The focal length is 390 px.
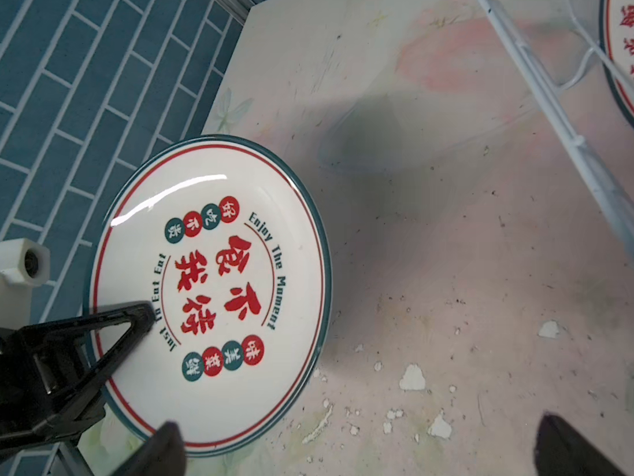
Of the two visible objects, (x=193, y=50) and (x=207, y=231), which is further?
(x=193, y=50)

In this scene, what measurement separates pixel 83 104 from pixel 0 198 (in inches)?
6.27

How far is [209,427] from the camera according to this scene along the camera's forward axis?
0.261 m

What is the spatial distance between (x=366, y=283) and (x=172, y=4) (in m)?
0.597

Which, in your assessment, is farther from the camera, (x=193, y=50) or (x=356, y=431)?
(x=193, y=50)

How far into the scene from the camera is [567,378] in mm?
223

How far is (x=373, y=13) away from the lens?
456 millimetres

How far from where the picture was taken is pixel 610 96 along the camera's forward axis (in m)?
0.248

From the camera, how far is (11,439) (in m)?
0.242

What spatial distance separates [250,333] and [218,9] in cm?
65.7

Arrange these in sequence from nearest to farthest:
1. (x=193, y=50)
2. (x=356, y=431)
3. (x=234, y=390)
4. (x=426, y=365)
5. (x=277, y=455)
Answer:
(x=234, y=390)
(x=426, y=365)
(x=356, y=431)
(x=277, y=455)
(x=193, y=50)

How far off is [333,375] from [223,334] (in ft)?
0.359

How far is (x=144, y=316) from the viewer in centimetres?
29.4

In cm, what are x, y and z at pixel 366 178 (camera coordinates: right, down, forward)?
(5.1, -5.5, 38.1)

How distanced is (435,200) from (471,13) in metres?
0.183

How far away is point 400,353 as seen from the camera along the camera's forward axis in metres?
0.302

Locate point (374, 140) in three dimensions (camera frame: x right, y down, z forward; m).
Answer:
(0.060, -0.093, 0.389)

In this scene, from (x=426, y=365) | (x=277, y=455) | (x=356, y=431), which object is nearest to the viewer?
(x=426, y=365)

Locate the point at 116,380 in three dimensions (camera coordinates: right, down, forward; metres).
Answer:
(-0.135, 0.090, 0.288)

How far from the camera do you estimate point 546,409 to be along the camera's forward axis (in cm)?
22.6

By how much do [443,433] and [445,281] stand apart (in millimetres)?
97

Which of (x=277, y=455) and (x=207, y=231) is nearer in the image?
(x=207, y=231)

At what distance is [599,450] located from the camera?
0.200m
